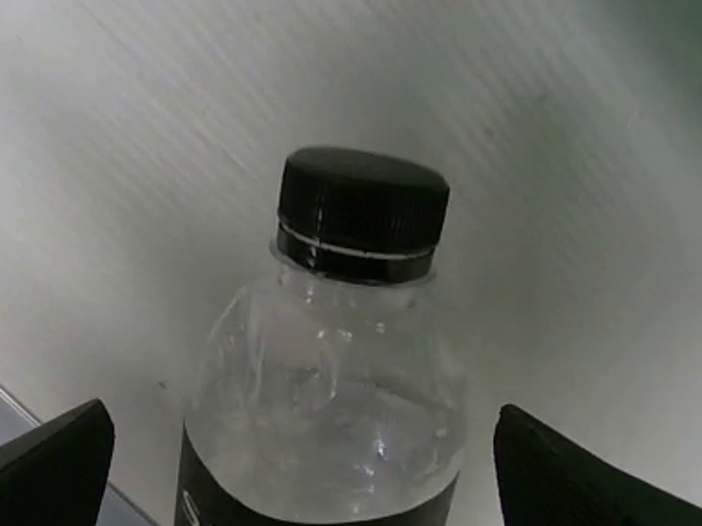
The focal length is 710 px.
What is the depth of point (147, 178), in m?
0.168
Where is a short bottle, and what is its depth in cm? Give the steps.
Position in the image: (327, 409)
Edges: (186, 416), (452, 484)
Span in the image = √((452 − 186)² + (484 − 416)²) = 275 px
True span ≈ 5.7 cm
Depth = focal length × true span / span in the image = 710 × 5.7 / 275 = 14.7 cm
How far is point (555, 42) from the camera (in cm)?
14.6
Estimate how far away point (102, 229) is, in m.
0.174
